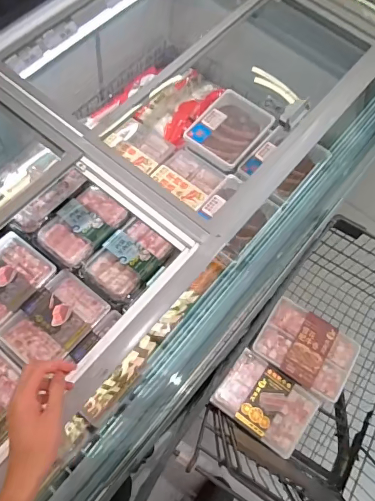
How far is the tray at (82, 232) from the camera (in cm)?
104.3
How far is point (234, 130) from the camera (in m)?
1.12
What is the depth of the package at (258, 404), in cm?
95.7
